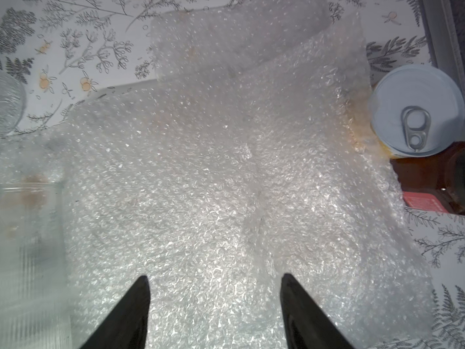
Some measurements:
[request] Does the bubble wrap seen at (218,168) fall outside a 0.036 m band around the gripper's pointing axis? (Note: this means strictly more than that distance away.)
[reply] no
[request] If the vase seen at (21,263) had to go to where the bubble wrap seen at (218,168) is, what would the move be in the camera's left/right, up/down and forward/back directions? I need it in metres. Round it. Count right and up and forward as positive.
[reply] [0.24, 0.11, -0.03]
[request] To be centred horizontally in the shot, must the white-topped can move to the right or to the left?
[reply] left
